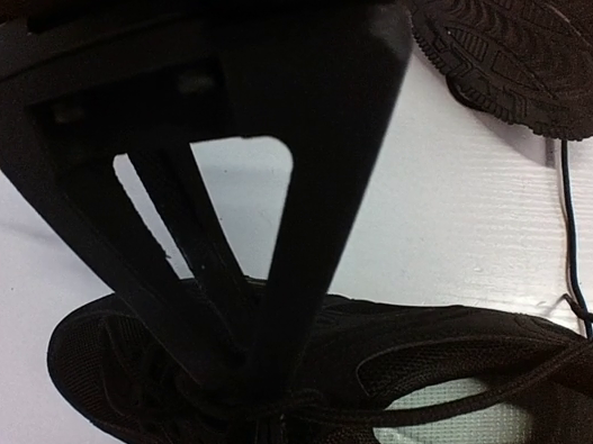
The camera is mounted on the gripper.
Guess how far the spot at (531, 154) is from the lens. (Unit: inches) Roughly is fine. 8 in.
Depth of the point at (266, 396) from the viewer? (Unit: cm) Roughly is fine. 9 cm.
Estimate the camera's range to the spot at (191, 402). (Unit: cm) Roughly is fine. 12 cm.
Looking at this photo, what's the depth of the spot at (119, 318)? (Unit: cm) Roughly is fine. 16 cm.
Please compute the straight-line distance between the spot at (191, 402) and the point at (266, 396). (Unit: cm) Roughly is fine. 5 cm.
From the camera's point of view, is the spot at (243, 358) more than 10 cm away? No.
